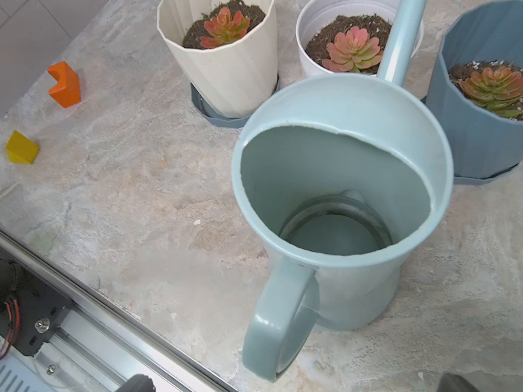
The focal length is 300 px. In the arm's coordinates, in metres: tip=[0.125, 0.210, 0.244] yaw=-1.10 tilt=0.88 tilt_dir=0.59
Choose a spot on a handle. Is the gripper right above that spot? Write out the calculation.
Handle: pixel (276, 319)
Going straight down, the gripper lands at: (327, 368)
Offset right in the image ≈ -0.015 m
Offset up in the image ≈ 0.024 m
Image right, in the arm's axes = (cos(yaw), sin(yaw)) = (cos(-1.10), sin(-1.10)) = (0.454, -0.891)
Image up, in the arm's axes = (-sin(yaw), cos(yaw)) = (0.891, 0.454)
Move = offset right × image right + offset up × image up = -0.015 × (0.454, -0.891) + 0.024 × (0.891, 0.454) = (0.015, 0.024) m
New position = tip + move = (0.125, 0.210) + (0.015, 0.024) = (0.140, 0.234) m
Distance to move = √(0.015² + 0.024²) = 0.028 m
Lined up (within 0.02 m)? 0.028 ≥ 0.02, so no
